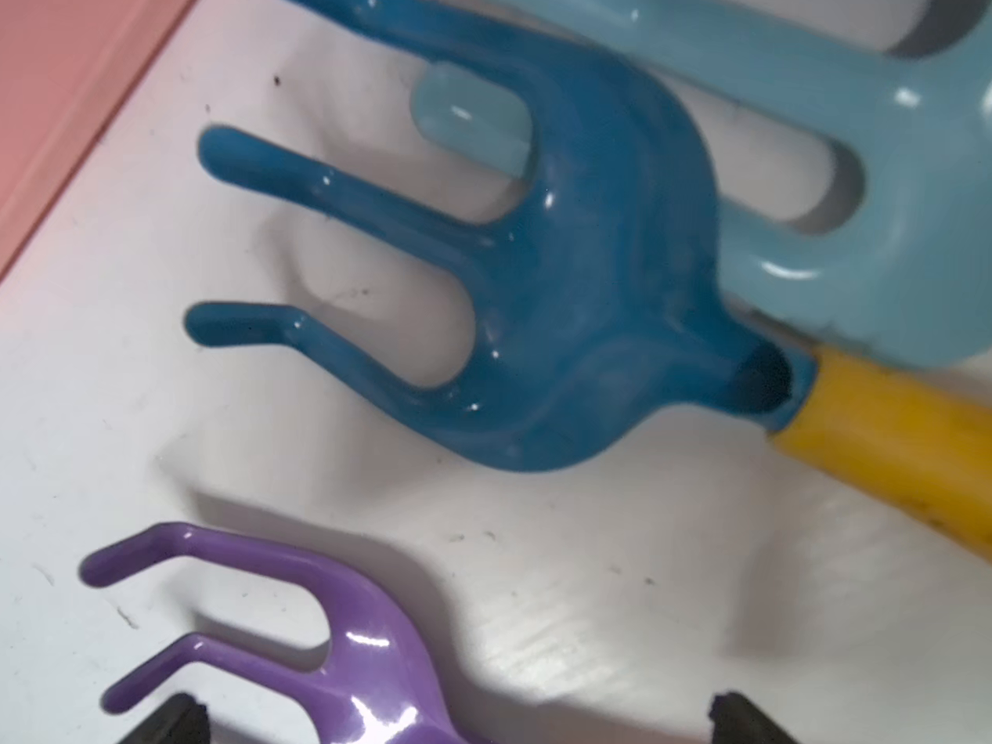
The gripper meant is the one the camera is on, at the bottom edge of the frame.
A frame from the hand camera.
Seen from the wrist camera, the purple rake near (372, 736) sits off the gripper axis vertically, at 3.7 cm down.
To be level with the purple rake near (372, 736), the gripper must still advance 2.2 cm.
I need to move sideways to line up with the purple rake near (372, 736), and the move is 2.0 cm left.
